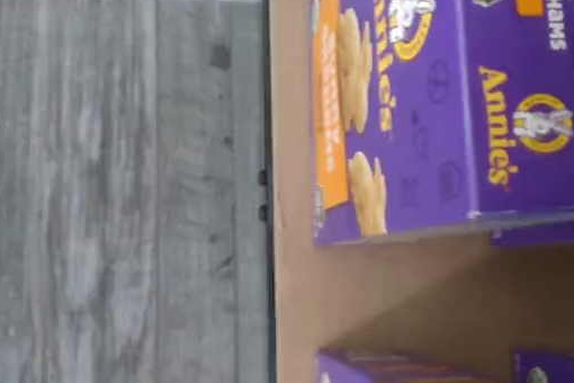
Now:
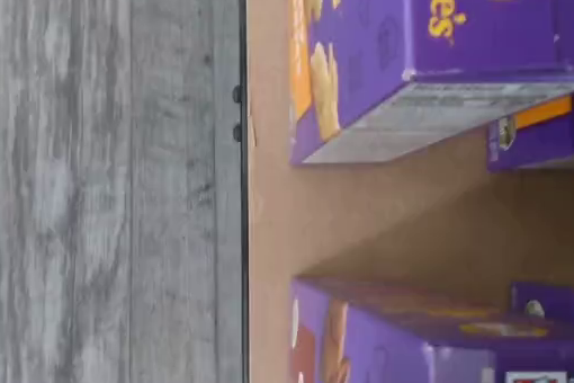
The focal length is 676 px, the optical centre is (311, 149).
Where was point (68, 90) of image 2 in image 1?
[99, 172]
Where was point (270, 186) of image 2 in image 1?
[296, 265]
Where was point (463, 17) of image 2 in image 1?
[515, 168]
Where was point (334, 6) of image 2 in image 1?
[383, 129]
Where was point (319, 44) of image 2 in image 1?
[360, 153]
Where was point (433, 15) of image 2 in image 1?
[492, 166]
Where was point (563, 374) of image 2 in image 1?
out of view
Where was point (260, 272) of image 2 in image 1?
[288, 346]
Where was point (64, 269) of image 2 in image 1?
[95, 343]
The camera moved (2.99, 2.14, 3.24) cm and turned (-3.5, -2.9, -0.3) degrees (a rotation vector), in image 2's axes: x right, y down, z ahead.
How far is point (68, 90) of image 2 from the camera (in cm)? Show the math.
Same point in image 1: (99, 172)
Lens distortion: small
With the camera's turn undone = (99, 172) rotated by (3.5, 2.9, 0.3) degrees = (136, 130)
Parallax in x = 136 − 68 = 68 px
Pixels from centre = 136 − 311 = -175 px
Depth = (focal length × move right − pixels from centre × move ahead) ÷ parallax = (676 × 2.99 − (-175) × 3.24) ÷ 68 = (2021.24 − (-567)) ÷ 68 = 2588.24 ÷ 68 = 38.1 cm
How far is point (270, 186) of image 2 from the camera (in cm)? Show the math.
Same point in image 1: (296, 265)
Lens distortion: small
With the camera's turn undone = (296, 265) rotated by (3.5, 2.9, 0.3) degrees = (330, 223)
Parallax in x = 330 − 270 = 60 px
Pixels from centre = 330 − 311 = 19 px
Depth = (focal length × move right − pixels from centre × move ahead) ÷ parallax = (676 × 2.99 − 19 × 3.24) ÷ 60 = (2021.24 − 61.56) ÷ 60 = 1959.68 ÷ 60 = 32.7 cm
